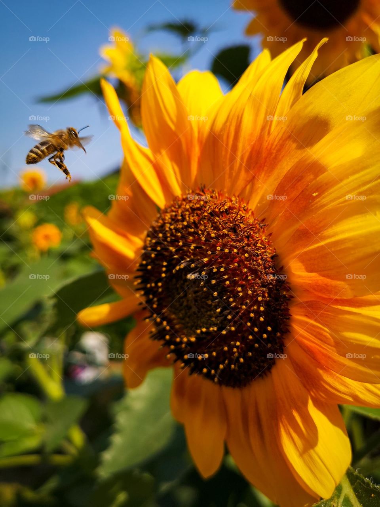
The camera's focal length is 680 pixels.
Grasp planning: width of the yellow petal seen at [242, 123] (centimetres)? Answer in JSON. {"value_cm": 1.4}
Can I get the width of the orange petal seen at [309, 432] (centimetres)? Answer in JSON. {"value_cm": 1.6}
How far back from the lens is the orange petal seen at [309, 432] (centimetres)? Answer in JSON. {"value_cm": 16.5}
